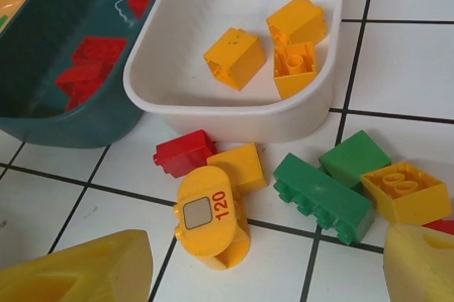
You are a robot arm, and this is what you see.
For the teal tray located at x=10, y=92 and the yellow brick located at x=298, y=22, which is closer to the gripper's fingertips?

yellow brick

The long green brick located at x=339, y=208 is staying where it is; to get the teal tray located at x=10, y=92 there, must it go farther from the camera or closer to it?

closer

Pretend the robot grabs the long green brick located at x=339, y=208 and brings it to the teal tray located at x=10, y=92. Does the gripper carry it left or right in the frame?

left

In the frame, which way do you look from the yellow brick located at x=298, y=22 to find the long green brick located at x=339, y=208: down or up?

down

